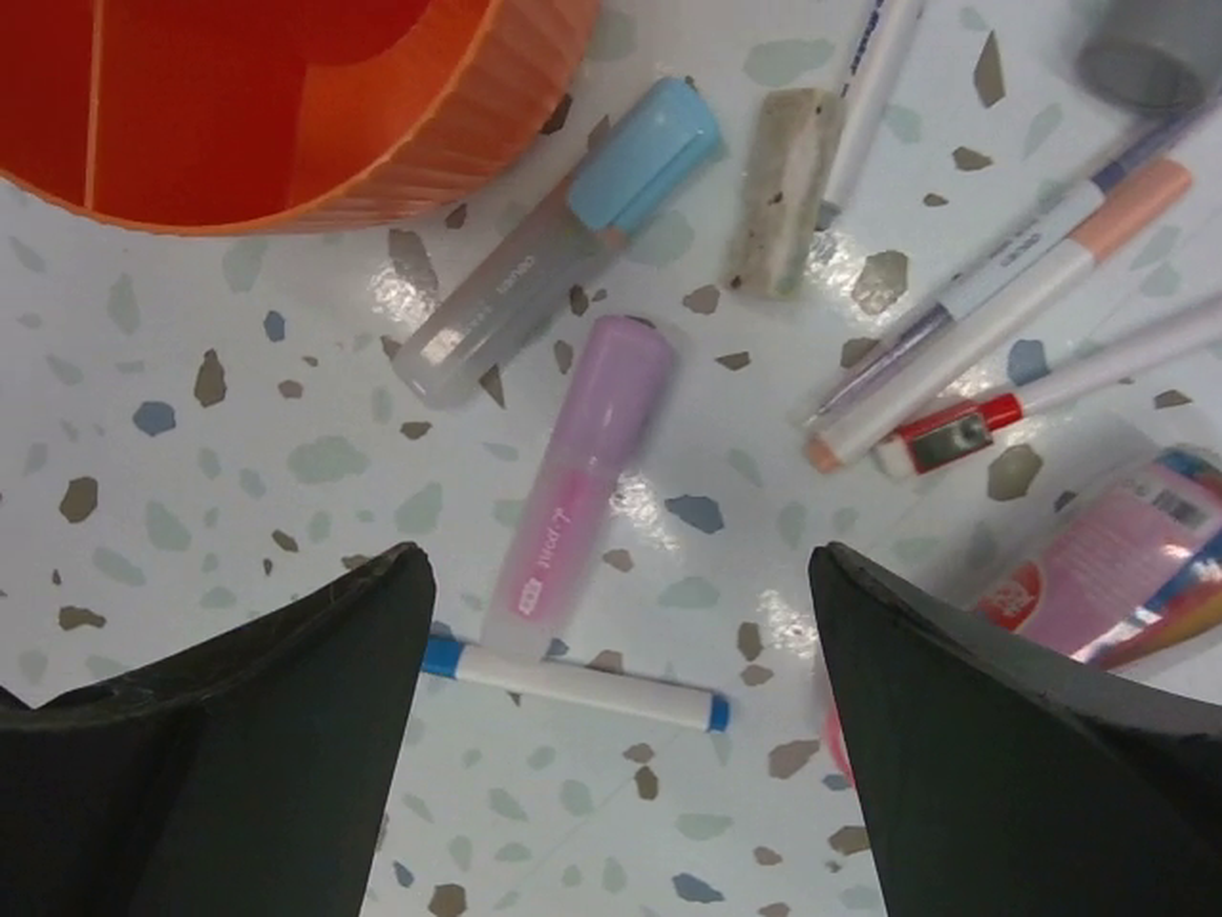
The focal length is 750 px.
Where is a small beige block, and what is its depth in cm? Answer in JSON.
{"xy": [781, 191], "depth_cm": 19.8}
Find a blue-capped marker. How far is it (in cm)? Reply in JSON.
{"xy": [556, 258], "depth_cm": 21.4}
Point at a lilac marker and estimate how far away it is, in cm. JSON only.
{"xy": [583, 480], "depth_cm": 22.6}
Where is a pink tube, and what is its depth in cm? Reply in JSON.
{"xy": [1108, 554], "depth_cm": 19.4}
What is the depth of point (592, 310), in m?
0.230
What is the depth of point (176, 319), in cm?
24.6
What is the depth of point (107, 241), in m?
0.242
